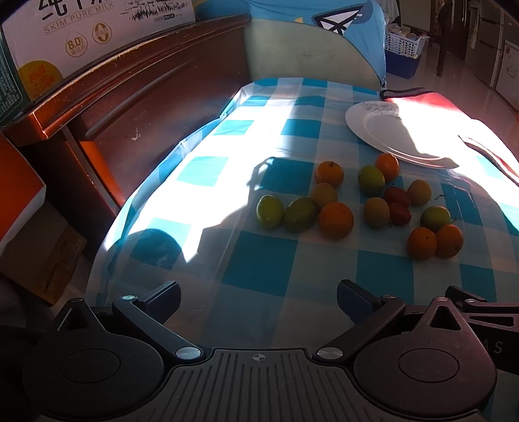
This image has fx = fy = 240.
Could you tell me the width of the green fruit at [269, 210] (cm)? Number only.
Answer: 2.5
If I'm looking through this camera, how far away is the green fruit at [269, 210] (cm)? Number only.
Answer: 21.8
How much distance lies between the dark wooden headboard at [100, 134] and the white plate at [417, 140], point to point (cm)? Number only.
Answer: 41.2
